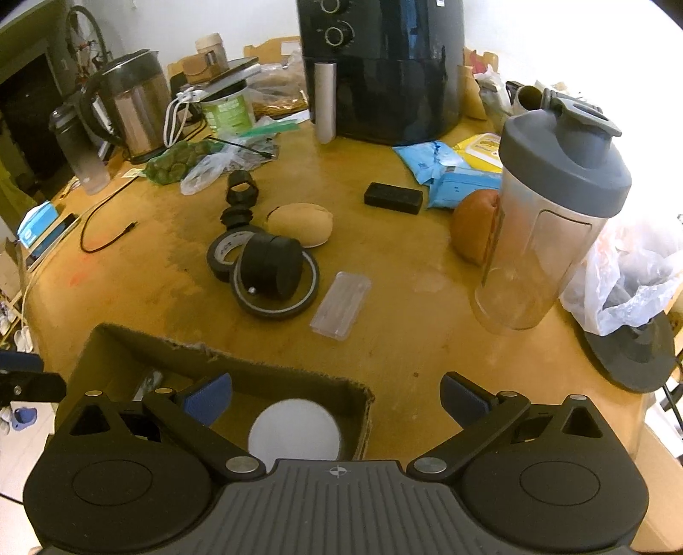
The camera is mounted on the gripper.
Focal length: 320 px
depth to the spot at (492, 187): 33.2 centimetres.
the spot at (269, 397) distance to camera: 23.2 centimetres.
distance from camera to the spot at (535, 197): 15.0 centimetres.
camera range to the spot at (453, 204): 34.8 centimetres.
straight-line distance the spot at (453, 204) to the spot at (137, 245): 43.4 centimetres.
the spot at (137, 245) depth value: 39.9 centimetres.
